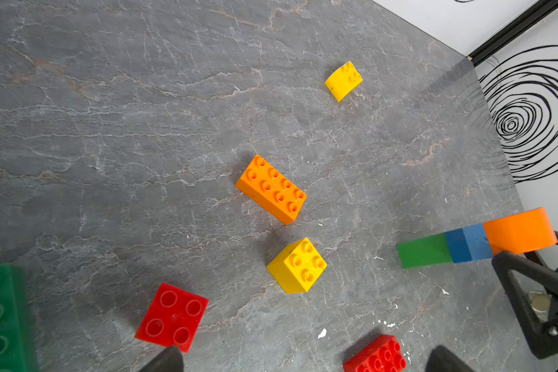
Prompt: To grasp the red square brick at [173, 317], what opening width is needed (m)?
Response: 0.031

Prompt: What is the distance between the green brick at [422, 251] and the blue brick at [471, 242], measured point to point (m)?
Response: 0.063

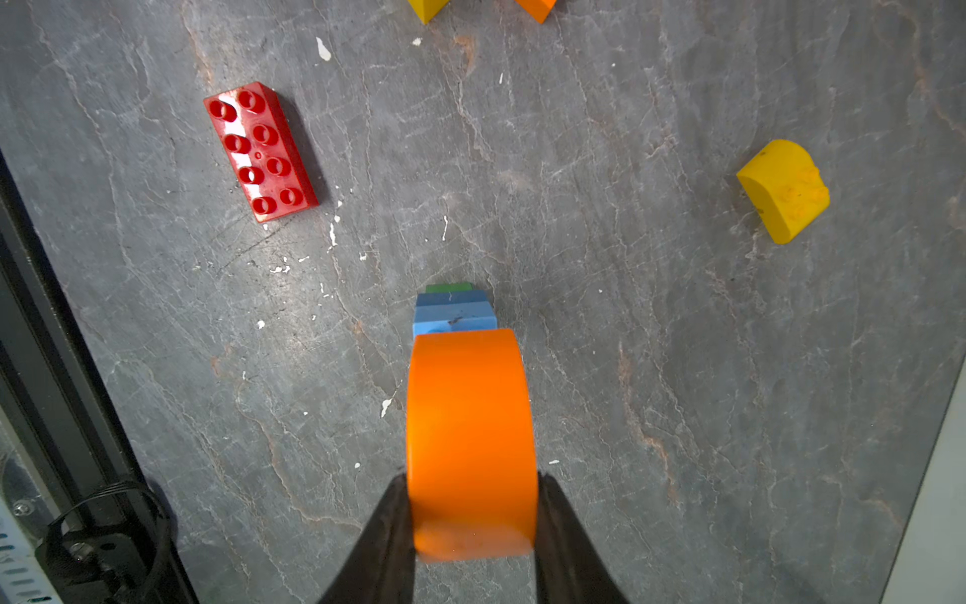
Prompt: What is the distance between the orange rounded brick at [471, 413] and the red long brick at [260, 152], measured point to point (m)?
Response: 0.188

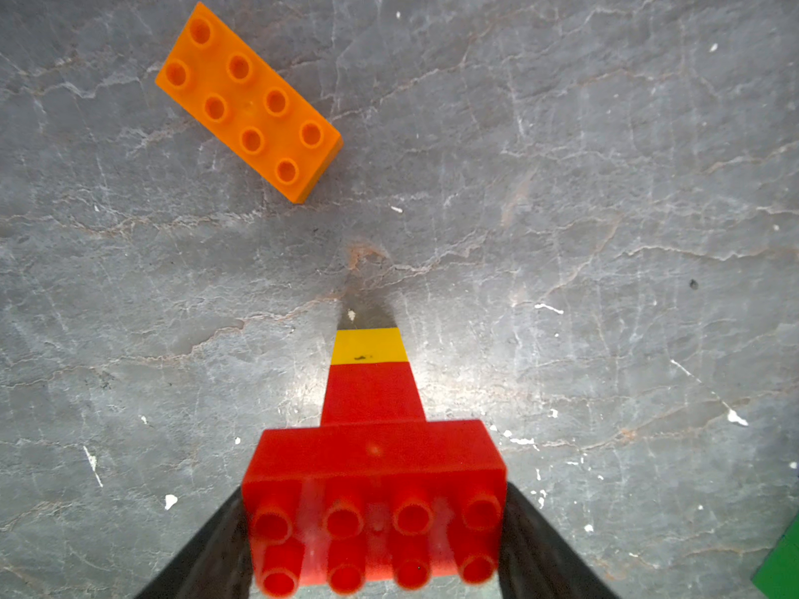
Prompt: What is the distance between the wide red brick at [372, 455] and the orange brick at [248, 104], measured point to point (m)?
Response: 0.124

